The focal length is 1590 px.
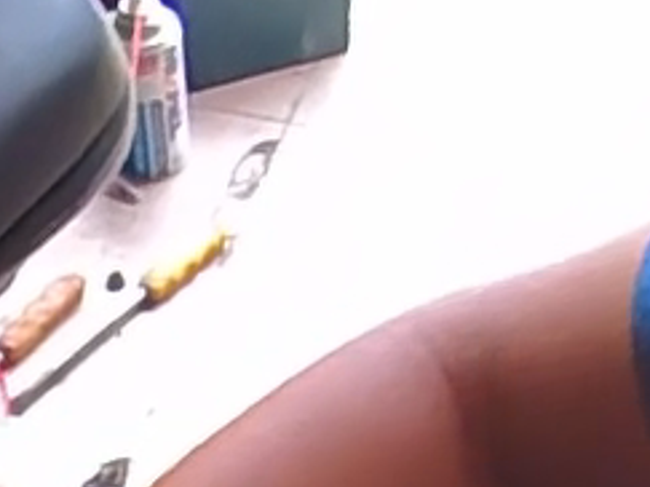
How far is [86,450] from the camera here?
1.149 m

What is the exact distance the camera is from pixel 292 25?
57.19 inches

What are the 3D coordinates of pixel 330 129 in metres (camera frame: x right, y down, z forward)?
(0.005, -0.104, 1.451)

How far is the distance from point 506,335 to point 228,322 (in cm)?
88.4

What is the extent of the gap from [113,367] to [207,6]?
0.359m

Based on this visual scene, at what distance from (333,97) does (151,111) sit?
229mm

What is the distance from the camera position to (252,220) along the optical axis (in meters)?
1.339

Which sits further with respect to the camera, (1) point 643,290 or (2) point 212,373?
(2) point 212,373

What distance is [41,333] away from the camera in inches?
47.75

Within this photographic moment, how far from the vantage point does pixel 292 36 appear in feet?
4.800

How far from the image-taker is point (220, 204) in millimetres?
1330

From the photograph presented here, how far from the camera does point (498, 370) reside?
401 mm

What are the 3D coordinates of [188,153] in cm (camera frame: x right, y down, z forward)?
(-11.5, -7.5, 133.3)

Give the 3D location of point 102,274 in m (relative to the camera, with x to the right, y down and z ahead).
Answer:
(-0.174, 0.024, 1.245)

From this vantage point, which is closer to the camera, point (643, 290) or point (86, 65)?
point (643, 290)

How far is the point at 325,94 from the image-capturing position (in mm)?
1465

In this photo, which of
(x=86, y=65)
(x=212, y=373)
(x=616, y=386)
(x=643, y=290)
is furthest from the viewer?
(x=212, y=373)

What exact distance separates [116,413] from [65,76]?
570 millimetres

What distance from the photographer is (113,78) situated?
25.59 inches

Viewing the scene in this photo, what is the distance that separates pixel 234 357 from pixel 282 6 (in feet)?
1.133

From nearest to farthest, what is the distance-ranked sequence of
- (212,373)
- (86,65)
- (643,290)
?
(643,290) < (86,65) < (212,373)

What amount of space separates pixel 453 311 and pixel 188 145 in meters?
0.943
